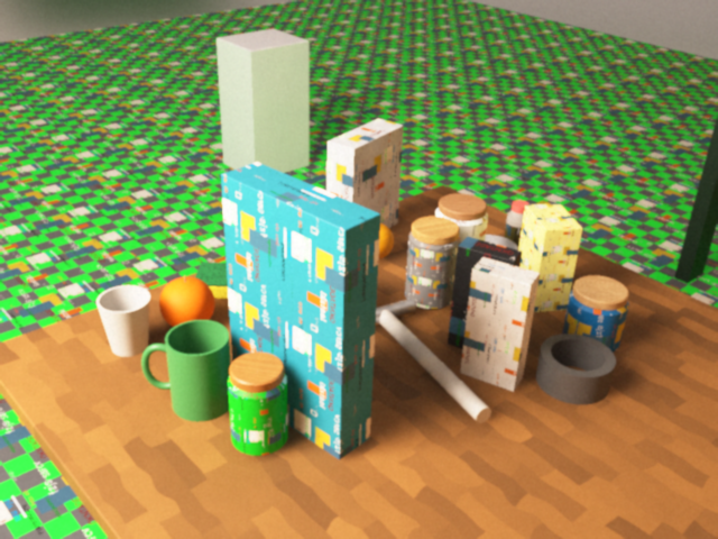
Are the camera and the jar at pixel 258,403 more than 480 mm apart? Write 1 for yes and 0 for no.

1

Looking at this photo, what's the depth of the box at pixel 305,297 (millimetres)?

926 mm.

What's the distance to the spot at pixel 716,165 from the camera position (millimetres)?

2480 mm.

Depth reading at the spot at pixel 422,195 (millimetres)?

1697 mm.

Distance from camera: which is greater, the spot at pixel 204,332 or the spot at pixel 426,303?

The spot at pixel 426,303.

